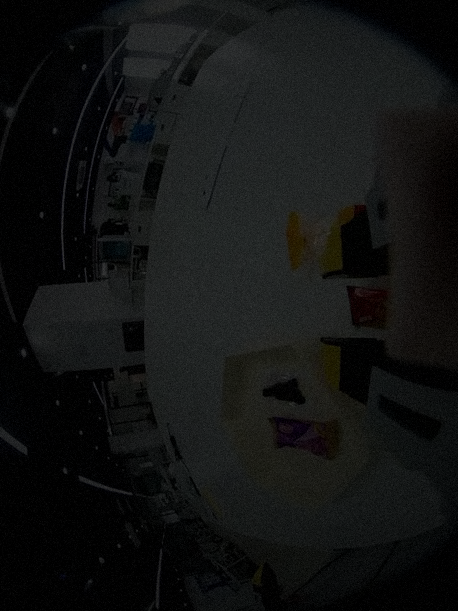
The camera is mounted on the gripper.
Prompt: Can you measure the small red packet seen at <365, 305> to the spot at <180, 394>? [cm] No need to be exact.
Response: 59

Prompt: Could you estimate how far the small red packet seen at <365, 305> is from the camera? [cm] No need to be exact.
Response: 11

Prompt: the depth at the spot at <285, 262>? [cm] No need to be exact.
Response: 19

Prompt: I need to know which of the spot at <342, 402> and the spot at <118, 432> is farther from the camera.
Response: spot at <118, 432>

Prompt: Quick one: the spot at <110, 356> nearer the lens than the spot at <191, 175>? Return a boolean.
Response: false

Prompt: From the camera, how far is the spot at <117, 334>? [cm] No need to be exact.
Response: 255

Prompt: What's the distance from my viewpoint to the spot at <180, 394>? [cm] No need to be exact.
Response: 57

